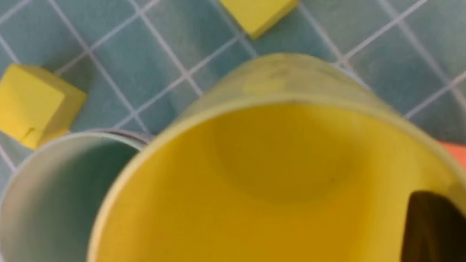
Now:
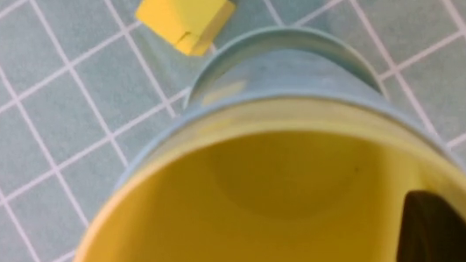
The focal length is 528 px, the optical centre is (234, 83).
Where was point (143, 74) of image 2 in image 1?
[5, 167]
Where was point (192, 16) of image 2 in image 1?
[35, 112]
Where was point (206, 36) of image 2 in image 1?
[52, 128]
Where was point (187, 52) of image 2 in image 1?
[33, 146]
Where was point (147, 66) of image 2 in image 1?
[9, 158]
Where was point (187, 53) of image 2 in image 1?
[34, 147]
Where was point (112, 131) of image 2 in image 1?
out of view
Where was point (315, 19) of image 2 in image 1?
[160, 100]
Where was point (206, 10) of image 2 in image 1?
[47, 107]
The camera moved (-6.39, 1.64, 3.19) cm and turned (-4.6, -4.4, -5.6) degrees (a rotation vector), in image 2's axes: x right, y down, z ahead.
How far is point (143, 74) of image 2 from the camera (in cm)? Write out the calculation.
Same point in image 1: (5, 167)
Lens distortion: small
Corrected for the turn = (5, 167) rotated by (4.6, 4.4, 5.6) degrees = (48, 102)
Parallax in x = 48 - 143 = -95 px
Pixels from centre = 48 - 234 = -186 px
Depth = (focal length · move right - pixels from centre · move ahead) / parallax = (528 · (-6.39) - (-186) · 3.19) / (-95) = (-3373.92 - (-593.34)) / (-95) = -2780.58 / (-95) = 29.3 cm
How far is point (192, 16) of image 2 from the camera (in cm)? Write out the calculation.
Same point in image 1: (35, 112)
Lens distortion: small
Corrected for the turn = (35, 112) rotated by (4.6, 4.4, 5.6) degrees = (80, 52)
Parallax in x = 80 - 192 = -112 px
Pixels from centre = 80 - 234 = -154 px
Depth = (focal length · move right - pixels from centre · move ahead) / parallax = (528 · (-6.39) - (-154) · 3.19) / (-112) = (-3373.92 - (-491.26)) / (-112) = -2882.66 / (-112) = 25.7 cm
